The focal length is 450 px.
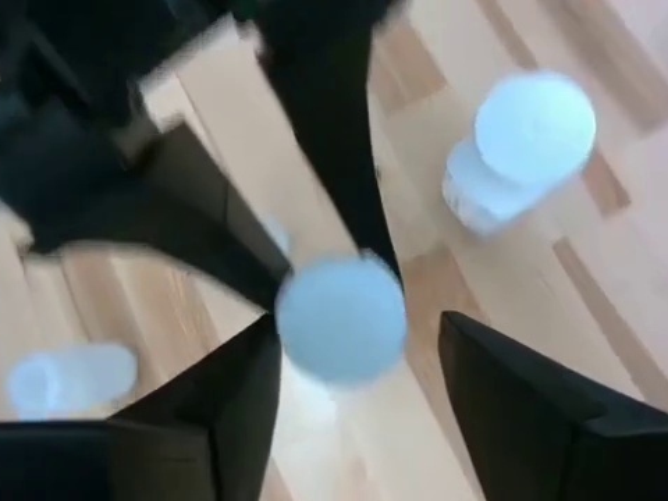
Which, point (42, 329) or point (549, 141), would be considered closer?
point (549, 141)

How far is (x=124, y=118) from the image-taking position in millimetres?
90

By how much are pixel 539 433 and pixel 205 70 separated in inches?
10.62

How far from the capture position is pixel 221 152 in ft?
0.865

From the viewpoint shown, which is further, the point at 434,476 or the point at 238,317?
the point at 238,317

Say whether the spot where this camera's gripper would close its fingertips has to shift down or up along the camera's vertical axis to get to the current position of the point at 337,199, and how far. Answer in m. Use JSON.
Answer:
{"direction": "up", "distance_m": 0.032}

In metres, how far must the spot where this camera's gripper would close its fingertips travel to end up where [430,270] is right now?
0.132

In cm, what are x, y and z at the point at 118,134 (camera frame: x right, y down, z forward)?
(-4.2, -2.3, 8.6)

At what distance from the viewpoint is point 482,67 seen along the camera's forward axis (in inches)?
9.51

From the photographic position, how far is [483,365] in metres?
0.082

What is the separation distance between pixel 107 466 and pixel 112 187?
59 millimetres

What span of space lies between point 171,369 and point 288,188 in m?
0.123

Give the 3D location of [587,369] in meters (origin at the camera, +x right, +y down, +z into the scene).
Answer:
(0.120, 0.056, 0.216)

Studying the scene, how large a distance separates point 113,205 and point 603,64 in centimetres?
24.6

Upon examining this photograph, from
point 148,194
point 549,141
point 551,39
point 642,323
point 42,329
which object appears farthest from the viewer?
point 42,329

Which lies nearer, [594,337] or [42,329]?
[594,337]

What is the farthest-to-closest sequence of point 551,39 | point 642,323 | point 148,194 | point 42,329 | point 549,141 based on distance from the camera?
point 42,329
point 551,39
point 642,323
point 549,141
point 148,194

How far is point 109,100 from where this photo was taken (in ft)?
0.281

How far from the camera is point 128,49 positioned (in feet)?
0.269

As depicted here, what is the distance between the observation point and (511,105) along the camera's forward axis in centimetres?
15.4

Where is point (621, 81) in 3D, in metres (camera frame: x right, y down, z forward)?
(0.142, -0.084, 0.228)

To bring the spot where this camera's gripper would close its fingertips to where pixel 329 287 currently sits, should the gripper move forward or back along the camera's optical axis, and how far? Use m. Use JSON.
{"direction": "back", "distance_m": 0.021}

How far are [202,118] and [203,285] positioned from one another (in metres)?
0.100

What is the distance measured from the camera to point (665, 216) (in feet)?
0.715

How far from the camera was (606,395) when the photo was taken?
2.58 inches

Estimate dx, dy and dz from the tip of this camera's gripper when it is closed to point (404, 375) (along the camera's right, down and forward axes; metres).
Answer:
(0.030, 0.043, 0.121)

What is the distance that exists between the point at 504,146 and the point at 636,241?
0.372ft
